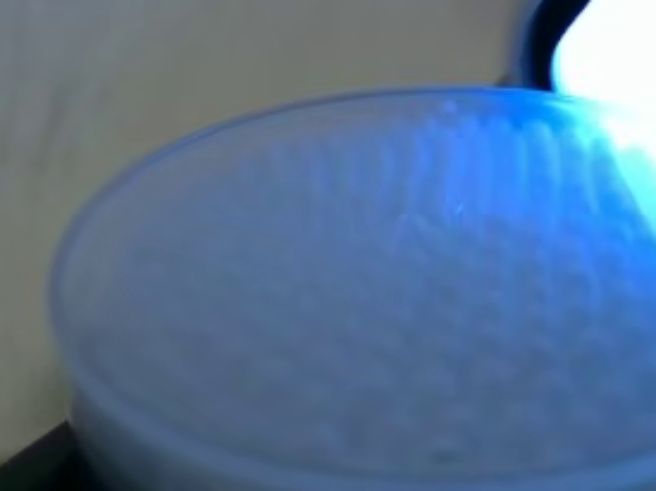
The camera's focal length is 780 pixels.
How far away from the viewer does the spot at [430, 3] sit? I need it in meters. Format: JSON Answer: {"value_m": 0.225}
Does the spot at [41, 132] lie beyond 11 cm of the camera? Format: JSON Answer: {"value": true}
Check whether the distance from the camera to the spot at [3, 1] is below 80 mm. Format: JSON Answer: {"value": false}
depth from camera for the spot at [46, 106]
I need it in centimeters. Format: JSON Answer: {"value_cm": 23.7}
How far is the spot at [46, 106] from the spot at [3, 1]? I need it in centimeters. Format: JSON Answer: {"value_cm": 5.1}
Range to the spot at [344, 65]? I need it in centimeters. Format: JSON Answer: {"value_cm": 25.0}
